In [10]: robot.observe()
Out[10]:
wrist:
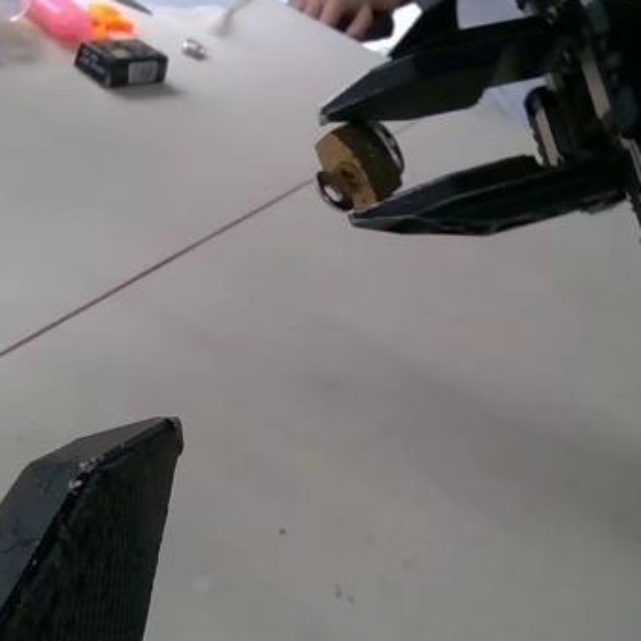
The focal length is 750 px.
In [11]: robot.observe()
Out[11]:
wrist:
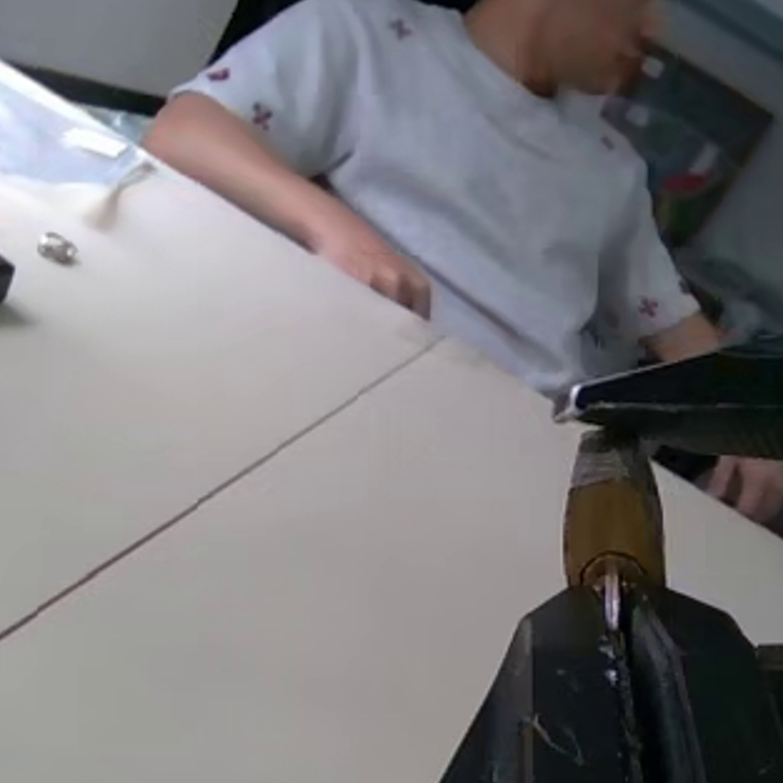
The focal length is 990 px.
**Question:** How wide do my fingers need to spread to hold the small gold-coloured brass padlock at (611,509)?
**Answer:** Roughly 1.1 centimeters.

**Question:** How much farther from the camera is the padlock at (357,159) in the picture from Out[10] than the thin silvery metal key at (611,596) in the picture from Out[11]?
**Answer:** 11.9 centimeters.

